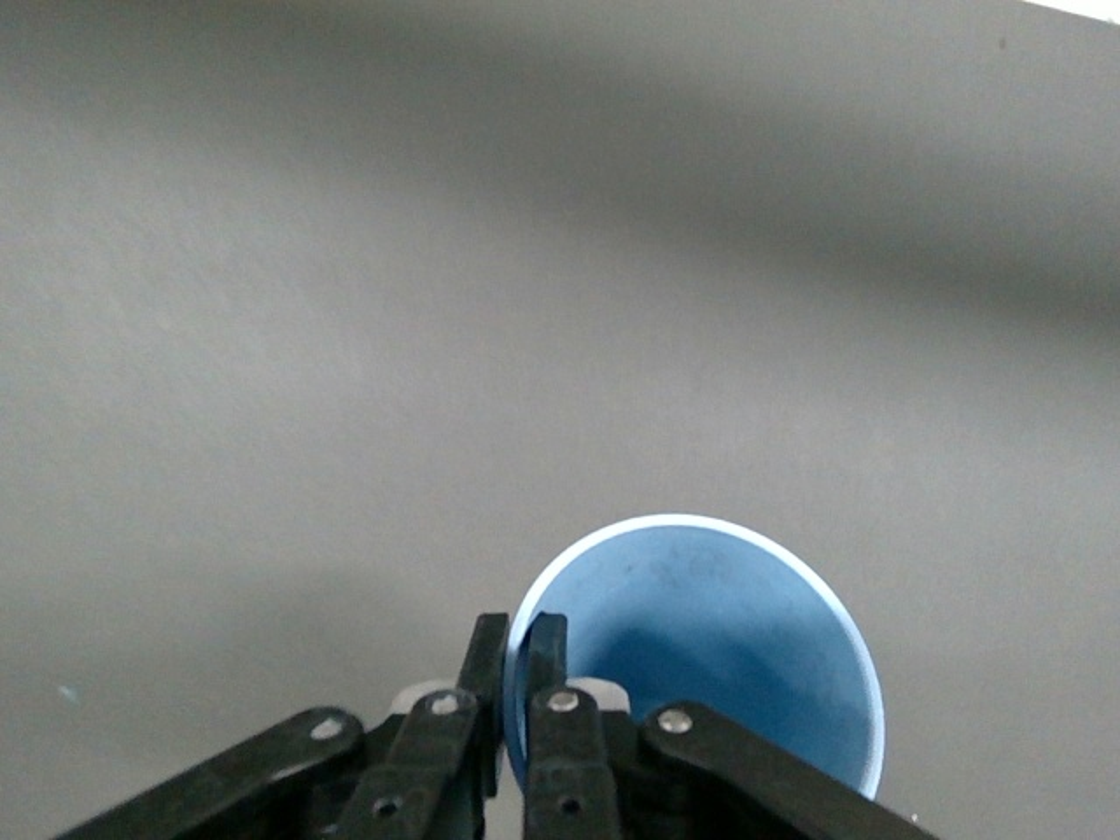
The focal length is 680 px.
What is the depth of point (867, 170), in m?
0.402
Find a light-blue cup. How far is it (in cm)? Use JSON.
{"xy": [686, 608], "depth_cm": 18.7}
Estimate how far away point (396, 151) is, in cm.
35.8
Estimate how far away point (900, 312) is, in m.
0.397
